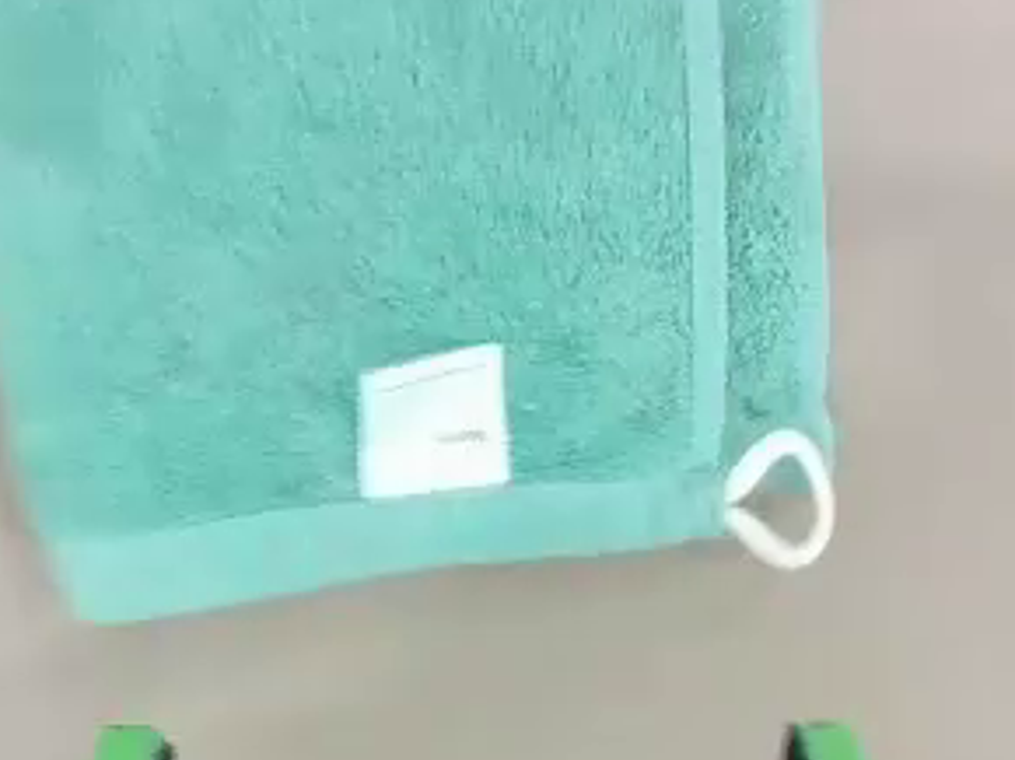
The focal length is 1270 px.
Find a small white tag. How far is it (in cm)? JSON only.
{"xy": [435, 415], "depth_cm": 27.9}
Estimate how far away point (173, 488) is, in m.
0.275
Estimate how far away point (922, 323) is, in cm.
28.7
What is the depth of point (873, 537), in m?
0.303
